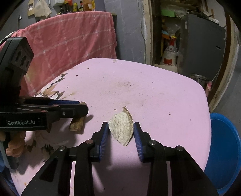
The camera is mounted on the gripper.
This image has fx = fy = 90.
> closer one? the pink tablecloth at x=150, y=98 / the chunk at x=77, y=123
Closer: the chunk
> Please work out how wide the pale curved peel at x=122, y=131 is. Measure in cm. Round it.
It measures about 4 cm.
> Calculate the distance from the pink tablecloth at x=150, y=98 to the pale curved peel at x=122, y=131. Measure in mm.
80 mm or so.
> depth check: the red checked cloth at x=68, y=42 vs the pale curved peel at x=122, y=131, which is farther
The red checked cloth, it's more distant.
